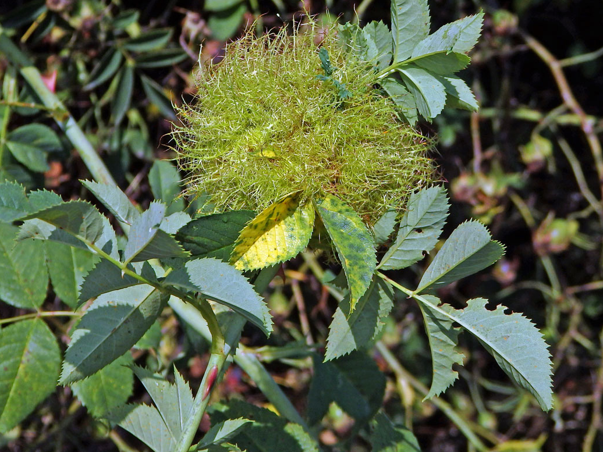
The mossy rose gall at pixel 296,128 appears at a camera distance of 18 centimeters.
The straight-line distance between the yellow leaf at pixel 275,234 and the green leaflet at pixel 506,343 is 6 centimeters.
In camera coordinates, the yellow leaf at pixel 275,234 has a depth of 17 centimeters.
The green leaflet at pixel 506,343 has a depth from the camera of 18 centimeters.
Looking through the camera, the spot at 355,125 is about 18 centimeters away.
